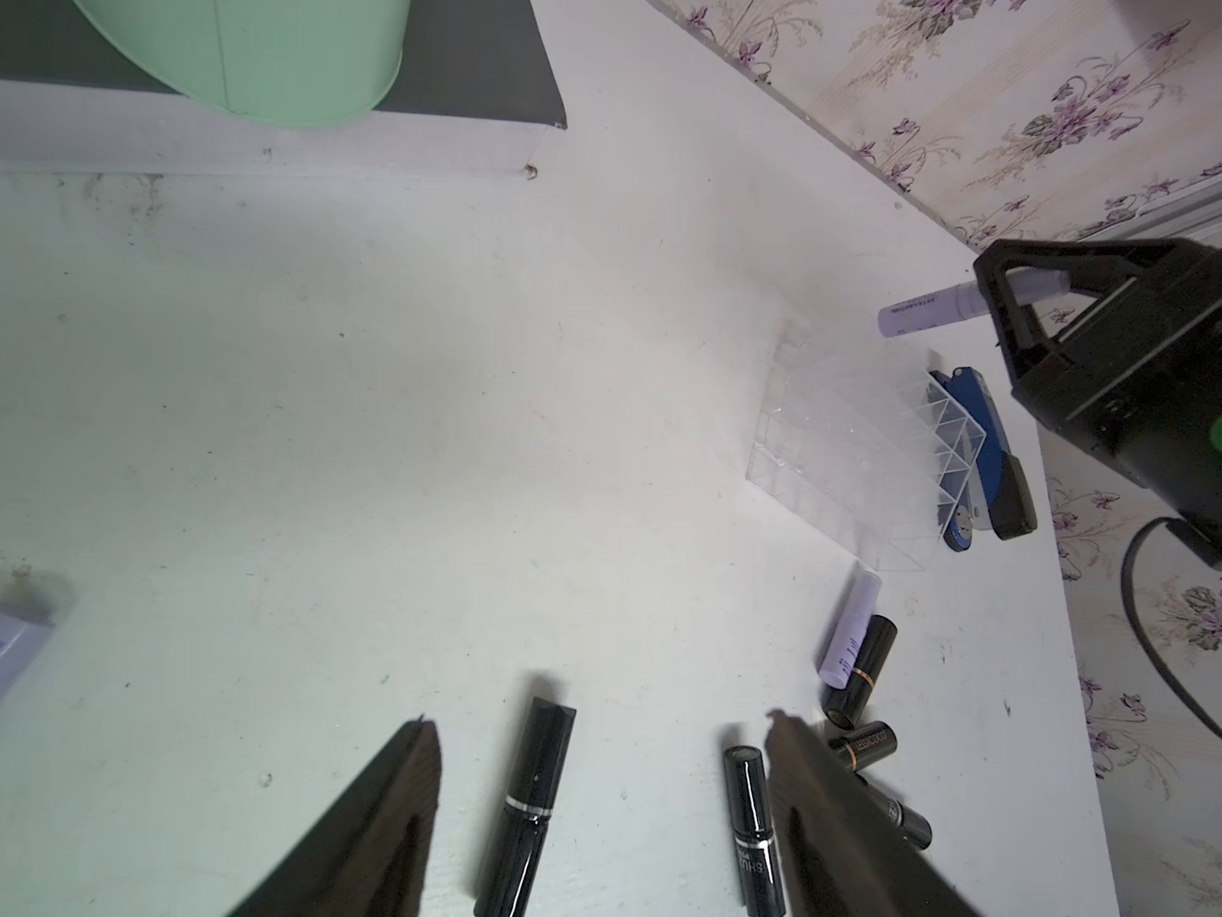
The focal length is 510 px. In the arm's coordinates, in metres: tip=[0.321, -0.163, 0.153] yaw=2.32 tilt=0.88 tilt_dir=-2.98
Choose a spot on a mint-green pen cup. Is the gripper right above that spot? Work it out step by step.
Mint-green pen cup: pixel (282, 62)
Where the gripper would land: (413, 651)
Gap right in the image ~ -0.070 m
Gap up in the image ~ 0.179 m
Image right, in the arm's axes = (cos(yaw), sin(yaw)) = (cos(2.32), sin(2.32)) = (-0.681, 0.732)
Image up, in the arm's axes = (-sin(yaw), cos(yaw)) = (-0.732, -0.681)
Move = gap right * image right + gap up * image up = -0.070 * (-0.681, 0.732) + 0.179 * (-0.732, -0.681) = (-0.083, -0.173) m
Target = tip + move = (0.321, -0.163) + (-0.083, -0.173) = (0.238, -0.336) m
Distance to move = sqrt((-0.083)**2 + (-0.173)**2) = 0.192 m
Lined up (within 0.02 m)? 0.192 >= 0.02, so no
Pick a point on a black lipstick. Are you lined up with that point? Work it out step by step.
Black lipstick: pixel (527, 813)
Where the gripper would land: (413, 651)
Gap right in the image ~ 0.045 m
Gap up in the image ~ -0.059 m
Image right, in the arm's axes = (cos(yaw), sin(yaw)) = (cos(2.32), sin(2.32)) = (-0.681, 0.732)
Image up, in the arm's axes = (-sin(yaw), cos(yaw)) = (-0.732, -0.681)
Move = gap right * image right + gap up * image up = 0.045 * (-0.681, 0.732) + (-0.059) * (-0.732, -0.681) = (0.013, 0.073) m
Target = tip + move = (0.321, -0.163) + (0.013, 0.073) = (0.334, -0.090) m
Distance to move = sqrt(0.013**2 + 0.073**2) = 0.074 m
Lined up (within 0.02 m)? 0.074 >= 0.02, so no
